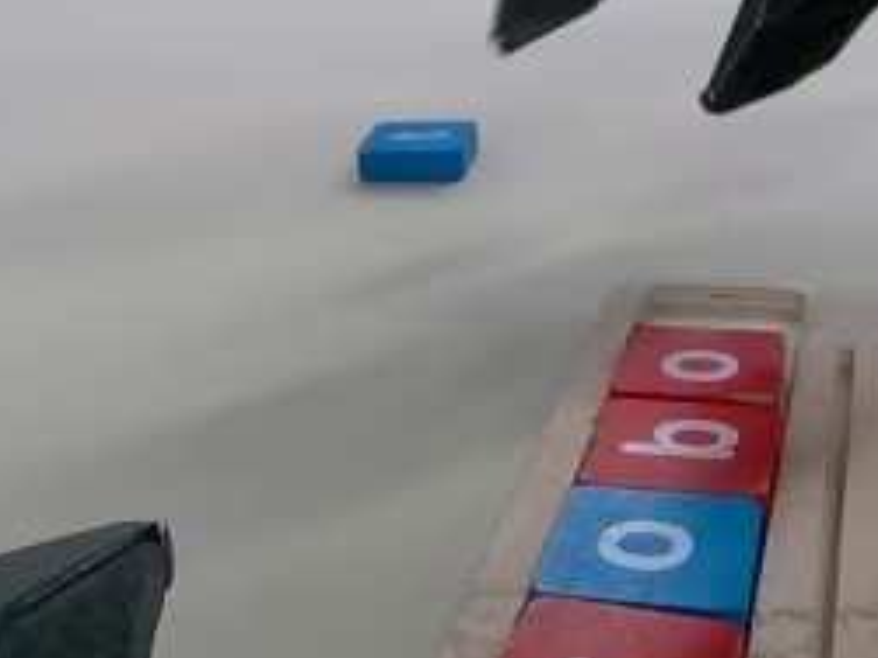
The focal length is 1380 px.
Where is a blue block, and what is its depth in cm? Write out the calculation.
Pixel: (421, 155)
Edges: (358, 154), (477, 154)
Span in the image = 477 - 358 = 119 px
Actual span ≈ 3.5 cm
Distance = focal length * actual span / span in the image = 1380 * 3.5 / 119 = 40.6 cm
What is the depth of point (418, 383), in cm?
29.0
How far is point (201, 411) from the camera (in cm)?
28.3
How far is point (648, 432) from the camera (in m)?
0.252
